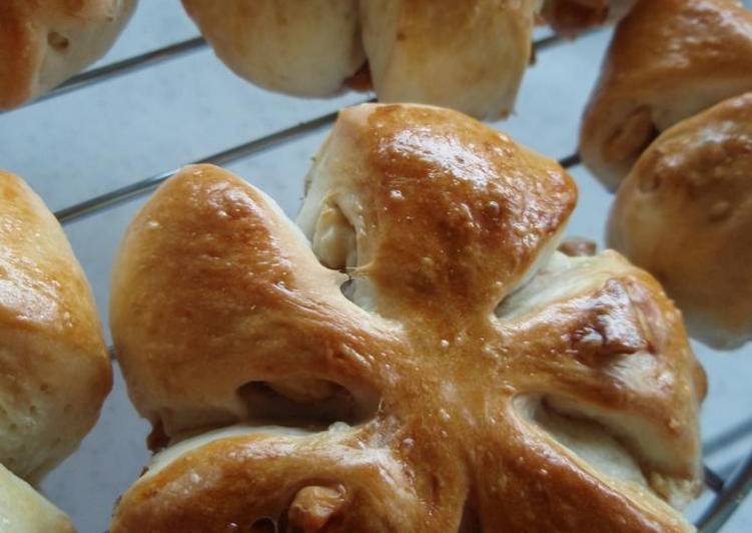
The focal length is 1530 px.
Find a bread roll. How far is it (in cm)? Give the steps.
Location: (399, 350)
Endpoints: (114, 310), (703, 390)
Size in pixels = √((703 − 114)² + (390 − 310)²) = 594 px
Real size ≈ 9.0 cm
Distance from the camera = focal length × real size ÷ size in pixels = 1530 × 9.0 ÷ 594 = 23.2 cm
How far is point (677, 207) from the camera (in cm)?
27.3
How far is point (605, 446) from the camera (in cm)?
23.9
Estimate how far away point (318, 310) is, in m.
0.228
